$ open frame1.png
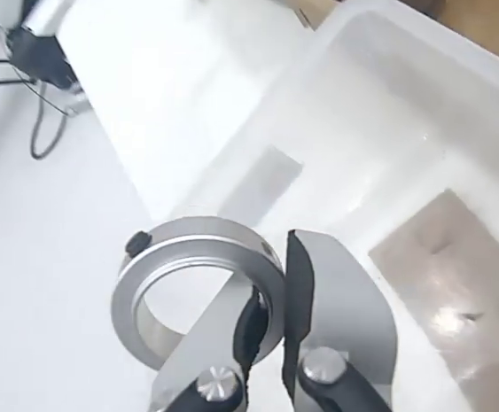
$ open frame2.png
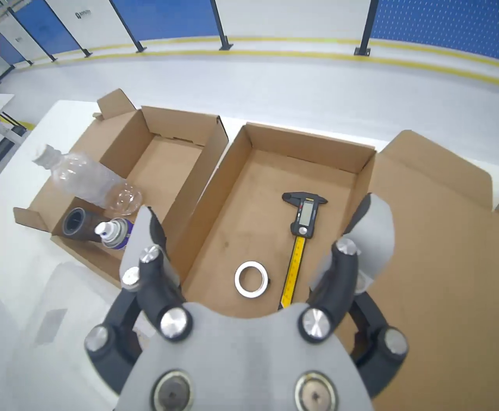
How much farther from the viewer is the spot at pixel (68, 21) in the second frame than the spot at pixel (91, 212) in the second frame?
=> 2372mm.
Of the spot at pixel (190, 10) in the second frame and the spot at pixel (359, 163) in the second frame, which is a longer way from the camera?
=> The spot at pixel (190, 10) in the second frame.
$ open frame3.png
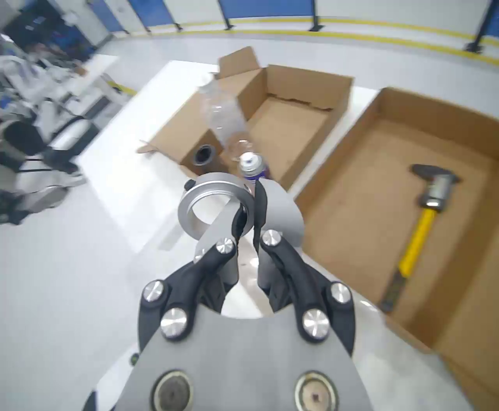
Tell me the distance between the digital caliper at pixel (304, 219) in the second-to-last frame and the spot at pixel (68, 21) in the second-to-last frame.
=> 4994mm.
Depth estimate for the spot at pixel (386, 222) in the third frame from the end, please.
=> 253mm.
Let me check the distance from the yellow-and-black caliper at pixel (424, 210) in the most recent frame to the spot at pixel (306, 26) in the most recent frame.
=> 2762mm.
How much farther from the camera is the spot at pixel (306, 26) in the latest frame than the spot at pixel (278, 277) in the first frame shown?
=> 1969mm.
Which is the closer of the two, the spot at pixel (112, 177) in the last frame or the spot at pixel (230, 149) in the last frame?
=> The spot at pixel (230, 149) in the last frame.
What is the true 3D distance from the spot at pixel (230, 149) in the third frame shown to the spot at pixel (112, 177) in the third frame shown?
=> 444mm.
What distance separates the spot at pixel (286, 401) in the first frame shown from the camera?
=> 251mm.
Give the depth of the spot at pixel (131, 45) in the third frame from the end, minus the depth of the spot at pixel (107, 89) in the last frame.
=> -1920mm.
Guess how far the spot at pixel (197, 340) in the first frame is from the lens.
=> 95mm.
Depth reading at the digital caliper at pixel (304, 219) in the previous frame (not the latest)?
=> 288mm.
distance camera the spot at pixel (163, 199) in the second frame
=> 374mm.
